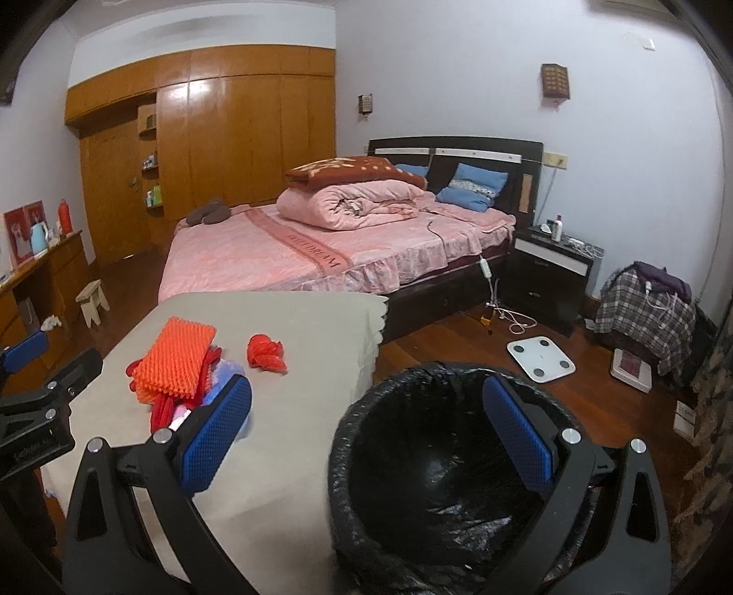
Operator: how far pixel 568,249 from the black-lined trash bin at pixel 440,476
Report lengths in feet. Tell me briefly.
Robot: Looks like 4.2 feet.
Operator: how far pixel 274,300 from pixel 226,112
Report lengths in feet. Tell me briefly.
Robot: Looks like 10.4 feet.
Operator: how far pixel 516,100 from pixel 158,121
Report lengths in feet. Tell me briefly.
Robot: Looks like 11.4 feet.
